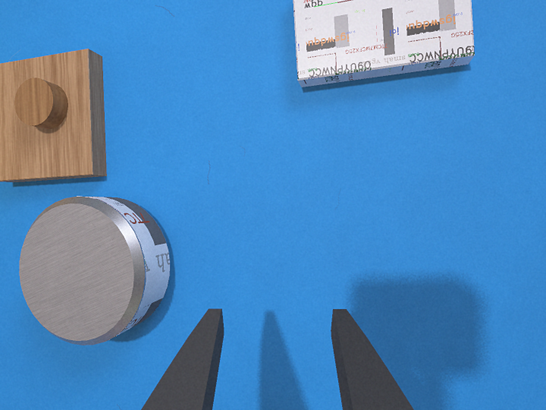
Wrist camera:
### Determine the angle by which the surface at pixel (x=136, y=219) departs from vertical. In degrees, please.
0

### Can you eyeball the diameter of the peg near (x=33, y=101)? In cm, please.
3

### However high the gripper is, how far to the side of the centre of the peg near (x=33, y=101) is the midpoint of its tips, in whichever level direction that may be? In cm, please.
20

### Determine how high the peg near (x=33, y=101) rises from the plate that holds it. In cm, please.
1

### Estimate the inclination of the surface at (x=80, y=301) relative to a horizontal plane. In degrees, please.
0

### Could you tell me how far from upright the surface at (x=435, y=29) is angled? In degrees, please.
90

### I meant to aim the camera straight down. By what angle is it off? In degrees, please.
14

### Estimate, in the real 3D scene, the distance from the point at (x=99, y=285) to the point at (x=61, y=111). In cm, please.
11

